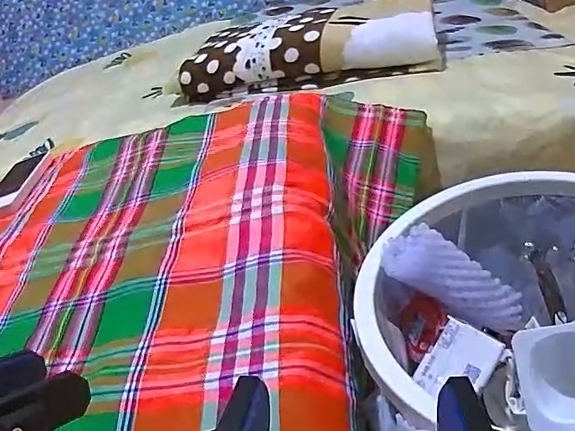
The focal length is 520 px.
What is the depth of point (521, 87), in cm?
71.6
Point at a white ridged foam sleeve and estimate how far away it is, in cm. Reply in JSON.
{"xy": [456, 271], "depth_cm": 32.7}
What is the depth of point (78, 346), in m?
0.323
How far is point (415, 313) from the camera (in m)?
0.334
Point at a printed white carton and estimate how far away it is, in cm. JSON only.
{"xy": [456, 354], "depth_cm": 27.8}
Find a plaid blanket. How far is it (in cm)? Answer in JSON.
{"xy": [193, 287], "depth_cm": 34.6}
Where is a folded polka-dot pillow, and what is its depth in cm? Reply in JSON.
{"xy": [309, 45], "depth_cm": 83.4}
